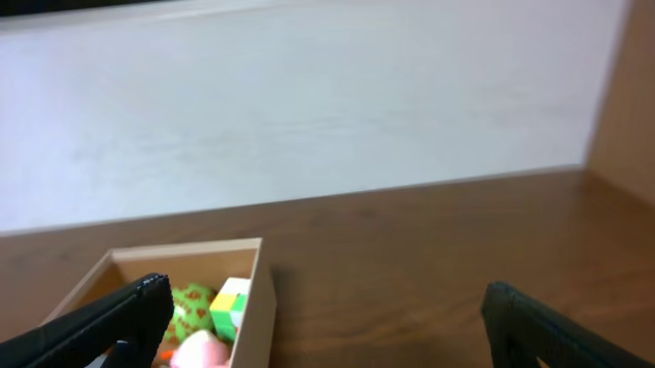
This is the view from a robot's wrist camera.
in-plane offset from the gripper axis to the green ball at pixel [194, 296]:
left by 14.1 cm; down by 19.0 cm
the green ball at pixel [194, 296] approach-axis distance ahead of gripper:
20.1 cm
